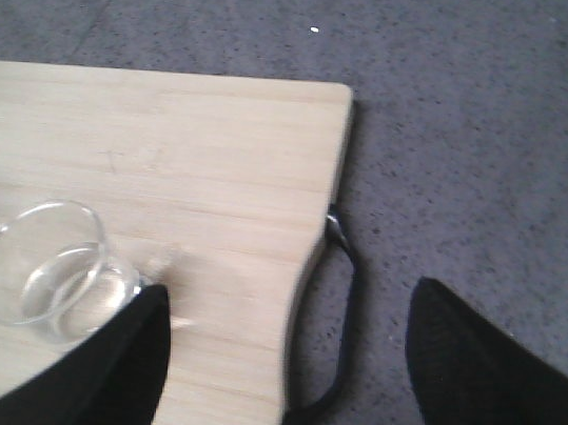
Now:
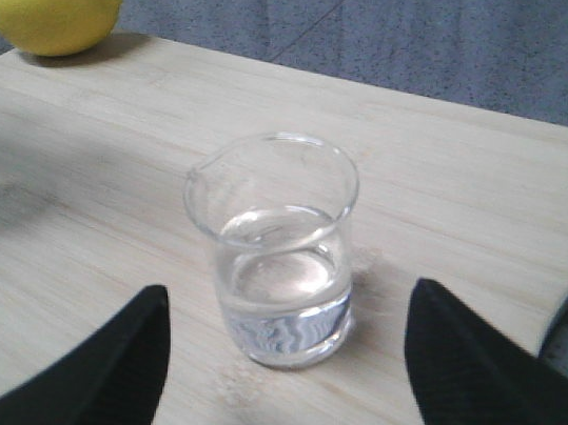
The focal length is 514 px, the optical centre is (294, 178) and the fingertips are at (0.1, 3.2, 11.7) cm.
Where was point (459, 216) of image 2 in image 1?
[239, 194]
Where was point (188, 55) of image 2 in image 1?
out of view
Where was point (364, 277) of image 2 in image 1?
[167, 272]
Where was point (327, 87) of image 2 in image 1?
[124, 83]
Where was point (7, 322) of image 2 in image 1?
out of view
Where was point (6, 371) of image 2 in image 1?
out of view
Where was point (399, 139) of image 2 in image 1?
[190, 128]
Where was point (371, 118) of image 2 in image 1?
[165, 110]
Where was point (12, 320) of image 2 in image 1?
out of view
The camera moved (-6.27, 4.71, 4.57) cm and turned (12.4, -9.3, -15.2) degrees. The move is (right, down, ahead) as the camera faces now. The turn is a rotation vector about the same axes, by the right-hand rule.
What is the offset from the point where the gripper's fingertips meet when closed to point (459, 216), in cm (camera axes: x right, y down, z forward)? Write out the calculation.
Match in image 1: (239, 194)
Lens distortion: small
Corrected for the turn = (239, 194) rotated by (-12.4, 9.3, 15.2) degrees = (304, 302)
Shift in x = 304 - 459 = -155 px
Pixels from centre = 304 - 294 = 10 px
Depth = (focal length · move right - pixels from centre · move ahead) / shift = (514 · (-6.27) - 10 · 4.57) / (-155) = (-3222.78 - 45.7) / (-155) = -3268.48 / (-155) = 21.1 cm
Right of the camera = (x - centre x) · depth / focal length = (459 - 294) · 21.1 / 514 = 6.8 cm
Down from the camera = (y - centre y) · depth / focal length = (216 - 178) · 21.1 / 514 = 1.6 cm
From the fingertips = (right, down, depth) - fingertips = (6.8, 1.6, 21.1) - (0.1, 3.2, 11.7) = (6.7, -1.6, 9.4) cm
Would the fingertips close on that exact spot? no
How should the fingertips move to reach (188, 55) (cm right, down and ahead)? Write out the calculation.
Match in image 1: out of view, so can't triangulate
Estimated depth ≈ 34.5 cm
Right of the camera = (x - centre x) · depth / focal length = (188 - 294) · 34.5 / 514 = -7.1 cm
Down from the camera = (y - centre y) · depth / focal length = (55 - 178) · 34.5 / 514 = -8.3 cm
From the fingertips = (right, down, depth) - fingertips = (-7.1, -8.3, 34.5) - (0.1, 3.2, 11.7) = (-7.2, -11.5, 22.8) cm
Would the fingertips close on that exact spot? no
